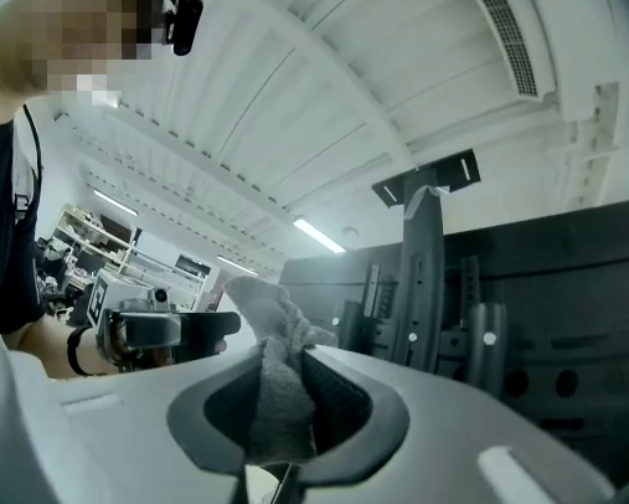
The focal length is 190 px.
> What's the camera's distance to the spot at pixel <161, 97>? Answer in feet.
approx. 3.8 feet
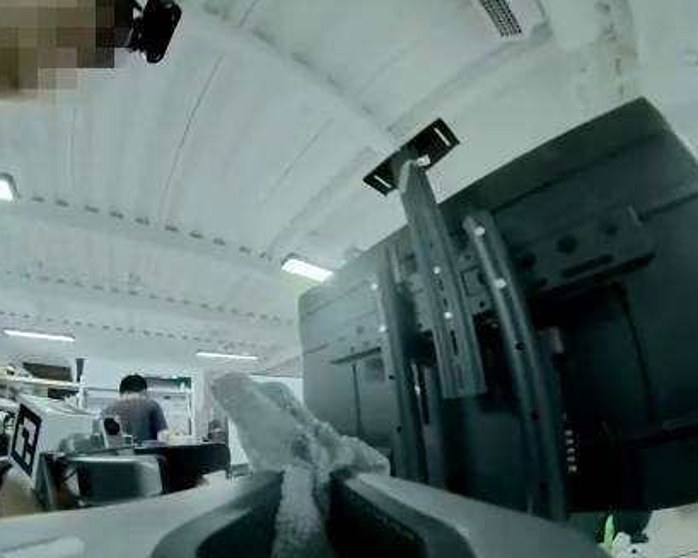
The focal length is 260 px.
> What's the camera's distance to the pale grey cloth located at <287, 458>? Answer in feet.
approx. 0.3 feet
